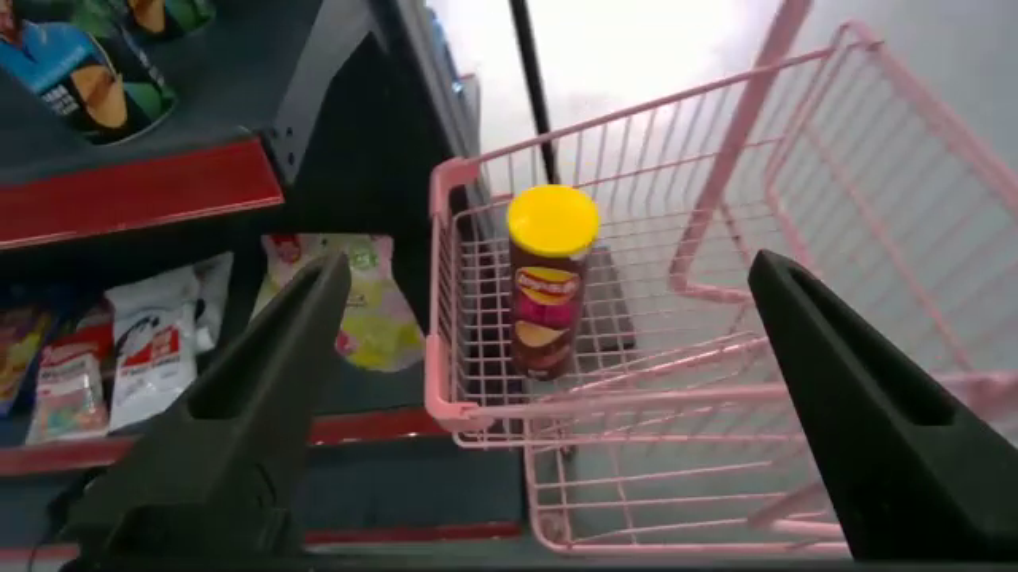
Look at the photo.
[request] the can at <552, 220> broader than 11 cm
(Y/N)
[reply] N
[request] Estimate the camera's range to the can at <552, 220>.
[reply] 15.3 in
